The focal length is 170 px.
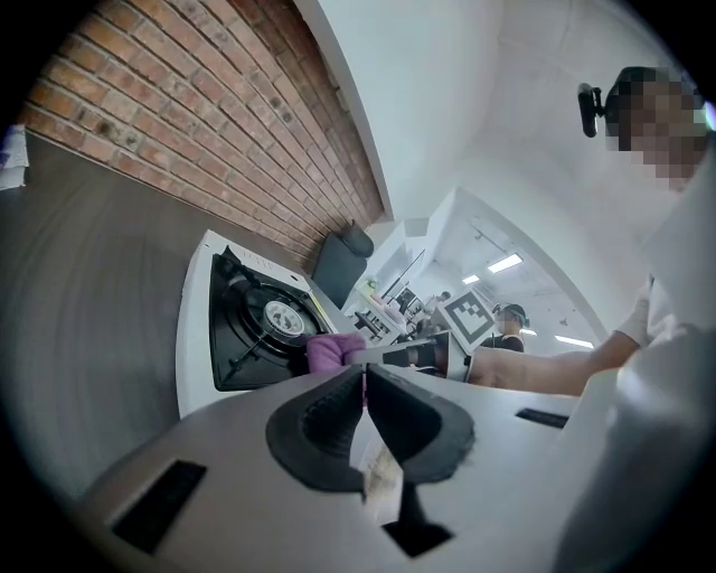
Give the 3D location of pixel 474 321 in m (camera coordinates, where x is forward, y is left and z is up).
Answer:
(0.173, -0.131, -0.046)

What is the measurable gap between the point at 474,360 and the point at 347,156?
3.189ft

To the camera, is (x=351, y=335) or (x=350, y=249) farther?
(x=350, y=249)

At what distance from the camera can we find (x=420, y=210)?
134.6 centimetres

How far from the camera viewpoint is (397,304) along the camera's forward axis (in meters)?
3.521

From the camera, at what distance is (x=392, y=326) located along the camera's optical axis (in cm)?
147.8

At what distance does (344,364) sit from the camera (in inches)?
7.47

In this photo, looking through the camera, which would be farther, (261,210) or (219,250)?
(261,210)

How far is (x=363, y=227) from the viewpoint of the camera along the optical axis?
137.2 centimetres

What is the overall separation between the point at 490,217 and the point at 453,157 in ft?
2.289

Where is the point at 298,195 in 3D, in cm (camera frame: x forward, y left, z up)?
(72.5, 30.0, 41.4)

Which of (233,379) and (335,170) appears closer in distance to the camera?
(233,379)

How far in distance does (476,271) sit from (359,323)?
447.2cm

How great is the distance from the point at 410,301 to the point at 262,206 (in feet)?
10.712

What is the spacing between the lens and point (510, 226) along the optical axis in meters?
1.248

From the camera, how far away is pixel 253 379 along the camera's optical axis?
123mm

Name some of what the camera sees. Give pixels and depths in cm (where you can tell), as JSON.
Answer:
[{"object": "cloth", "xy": [333, 353], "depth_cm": 19.2}, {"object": "stove", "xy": [196, 337]}]

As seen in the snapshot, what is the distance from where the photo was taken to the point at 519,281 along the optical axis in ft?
10.184
